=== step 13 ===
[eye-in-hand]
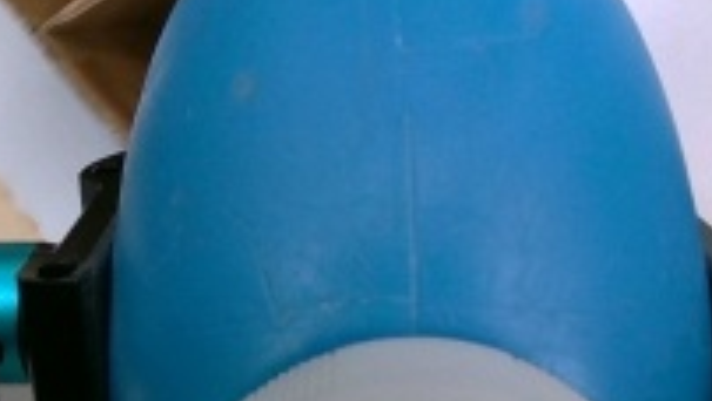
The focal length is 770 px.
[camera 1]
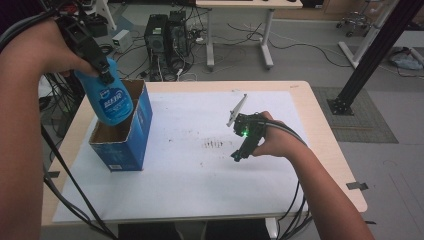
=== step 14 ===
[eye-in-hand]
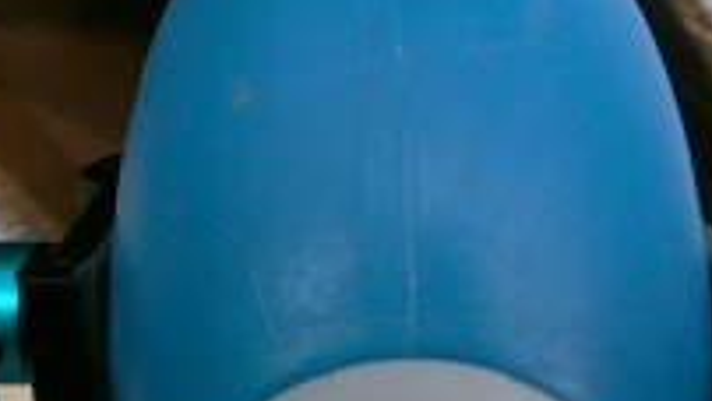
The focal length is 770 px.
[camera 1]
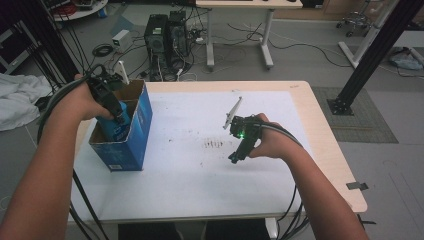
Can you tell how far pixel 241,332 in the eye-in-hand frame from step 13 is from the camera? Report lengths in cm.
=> The depth is 6.9 centimeters.
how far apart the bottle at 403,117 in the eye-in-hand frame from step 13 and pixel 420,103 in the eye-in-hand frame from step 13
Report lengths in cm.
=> Somewhere around 0.2 centimeters.
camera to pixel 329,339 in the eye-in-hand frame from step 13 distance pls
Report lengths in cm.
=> Estimated at 6.8 centimeters.
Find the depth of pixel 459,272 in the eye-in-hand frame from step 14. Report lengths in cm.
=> Around 6.8 centimeters.
